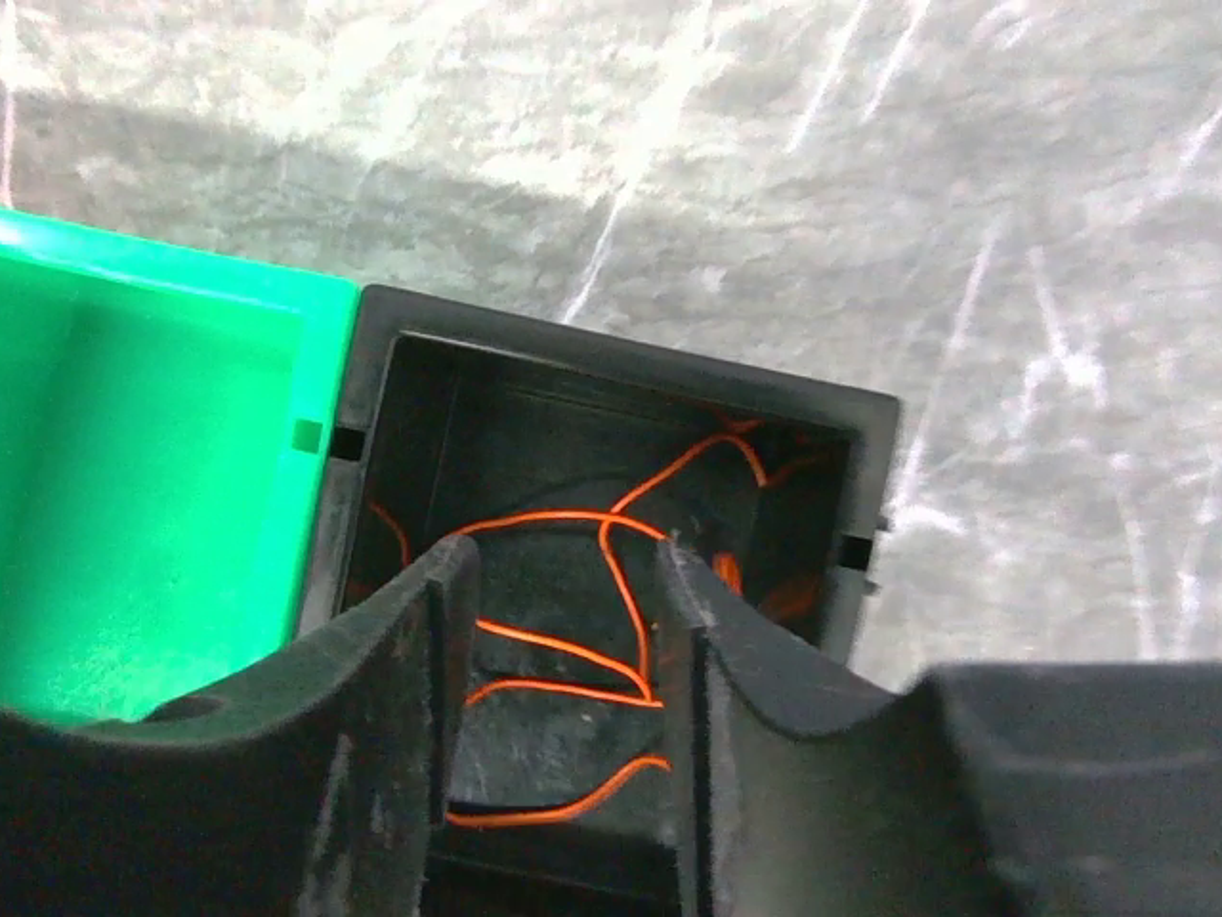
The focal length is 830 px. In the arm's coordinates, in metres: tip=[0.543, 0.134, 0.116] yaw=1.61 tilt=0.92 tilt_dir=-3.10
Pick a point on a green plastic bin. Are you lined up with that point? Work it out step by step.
Green plastic bin: at (56, 383)
Where the gripper would land if lowered straight down: (578, 532)
Error right in the image ~ -0.159 m
Error up in the image ~ 0.044 m
Image right, in the arm's axes = (cos(yaw), sin(yaw)) = (cos(1.61), sin(1.61)) = (-0.039, 0.999)
Image up, in the arm's axes = (-sin(yaw), cos(yaw)) = (-0.999, -0.039)
Move = error right * image right + error up * image up = -0.159 * (-0.039, 0.999) + 0.044 * (-0.999, -0.039) = (-0.038, -0.161) m
New position = tip + move = (0.543, 0.134) + (-0.038, -0.161) = (0.505, -0.027) m
Length of the move = sqrt((-0.038)**2 + (-0.161)**2) = 0.165 m
Lined up (within 0.02 m)? 0.165 >= 0.02, so no
